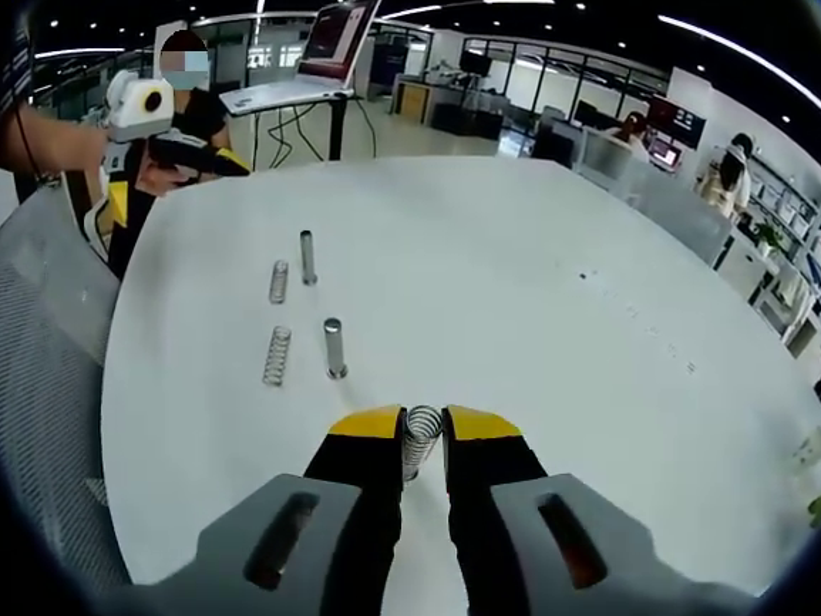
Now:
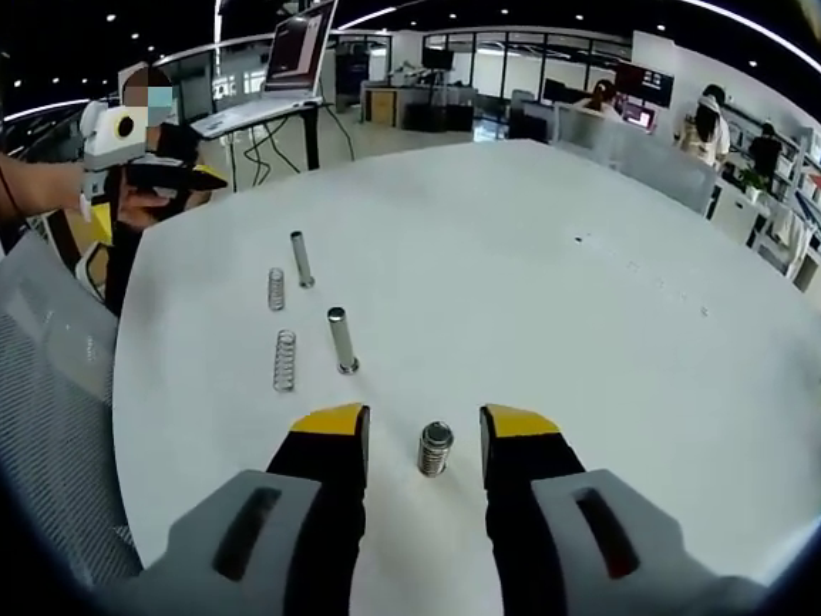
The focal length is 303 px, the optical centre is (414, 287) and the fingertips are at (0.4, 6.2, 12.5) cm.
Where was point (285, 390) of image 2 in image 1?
[274, 385]
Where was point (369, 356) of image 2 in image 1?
[357, 361]
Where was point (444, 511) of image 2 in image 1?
[411, 515]
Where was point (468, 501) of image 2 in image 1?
[434, 506]
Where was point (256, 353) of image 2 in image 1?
[250, 344]
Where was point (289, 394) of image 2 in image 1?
[277, 390]
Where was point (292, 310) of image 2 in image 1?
[291, 306]
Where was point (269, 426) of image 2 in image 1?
[255, 419]
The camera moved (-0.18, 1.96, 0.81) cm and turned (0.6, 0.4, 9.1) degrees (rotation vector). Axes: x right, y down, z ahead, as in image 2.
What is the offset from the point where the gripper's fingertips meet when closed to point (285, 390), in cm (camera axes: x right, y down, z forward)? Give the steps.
In image 1: (274, 385)
Lens distortion: too large to triangulate
Depth by eye ≈ 20.5 cm
Right of the camera ≈ -9.7 cm
Down from the camera ≈ 7.8 cm
Offset = (right, down, depth) - fingertips = (-9.7, 7.8, 20.5) - (0.4, 6.2, 12.5) = (-10.1, 1.6, 8.0) cm
Would closing now pinch that exact spot? no
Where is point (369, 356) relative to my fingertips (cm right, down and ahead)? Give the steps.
In image 1: (357, 361)
Lens distortion: too large to triangulate
Depth by eye ≈ 24.0 cm
Right of the camera = (x - centre x) * depth / focal length = (369 - 414) * 24.0 / 303 = -3.6 cm
Down from the camera = (y - centre y) * depth / focal length = (356 - 287) * 24.0 / 303 = 5.5 cm
Offset = (right, down, depth) - fingertips = (-3.6, 5.5, 24.0) - (0.4, 6.2, 12.5) = (-4.0, -0.7, 11.5) cm
Would closing now pinch that exact spot? no
